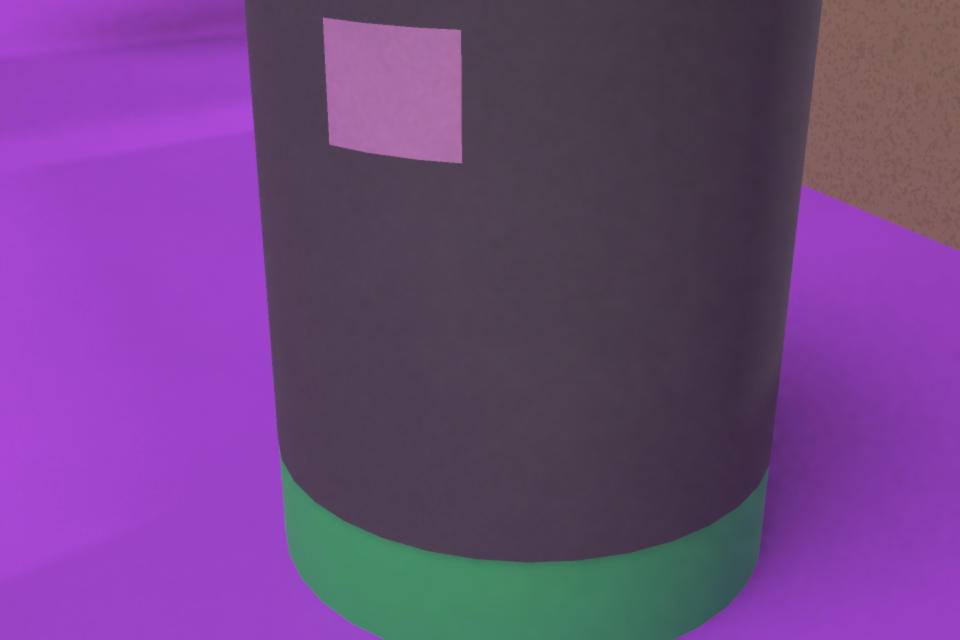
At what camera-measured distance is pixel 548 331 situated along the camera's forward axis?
0.405ft

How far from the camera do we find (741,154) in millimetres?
123

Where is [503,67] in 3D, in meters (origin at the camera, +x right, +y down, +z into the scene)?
(0.002, -0.024, 0.113)

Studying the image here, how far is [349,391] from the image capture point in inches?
5.28

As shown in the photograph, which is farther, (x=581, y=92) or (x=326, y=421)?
(x=326, y=421)

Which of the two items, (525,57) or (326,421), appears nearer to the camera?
(525,57)

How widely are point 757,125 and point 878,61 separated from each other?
0.18 metres

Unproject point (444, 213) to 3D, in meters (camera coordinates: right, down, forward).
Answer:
(-0.004, -0.011, 0.120)

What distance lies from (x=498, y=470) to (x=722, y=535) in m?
0.03

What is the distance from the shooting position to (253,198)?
0.31 metres

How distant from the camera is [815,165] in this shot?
0.31 meters

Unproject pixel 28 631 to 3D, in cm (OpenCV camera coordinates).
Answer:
(-5.6, 3.9, 14.7)

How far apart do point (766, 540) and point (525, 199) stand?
7.3cm

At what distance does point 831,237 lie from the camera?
0.28m

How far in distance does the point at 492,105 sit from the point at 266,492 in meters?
0.08

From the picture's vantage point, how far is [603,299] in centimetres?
12.3

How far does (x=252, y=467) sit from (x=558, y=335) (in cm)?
7.7

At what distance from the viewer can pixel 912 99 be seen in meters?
0.28

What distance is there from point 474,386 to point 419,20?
0.04 m

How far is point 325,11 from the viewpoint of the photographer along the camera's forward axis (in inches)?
4.64
